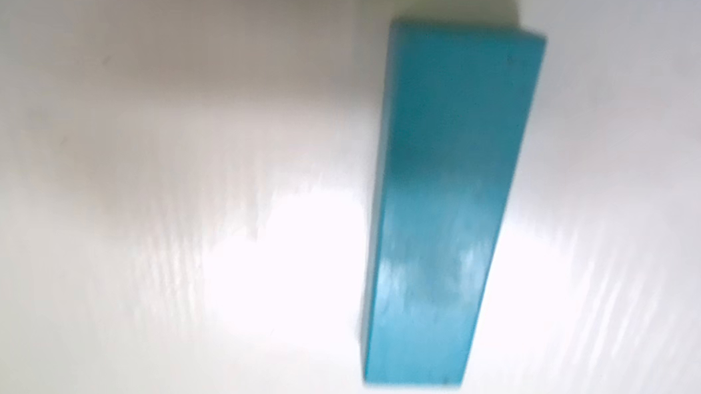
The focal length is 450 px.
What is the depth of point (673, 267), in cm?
12.8
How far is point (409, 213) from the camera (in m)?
0.102
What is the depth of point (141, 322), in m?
0.132
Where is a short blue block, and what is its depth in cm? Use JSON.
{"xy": [460, 71], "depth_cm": 8.7}
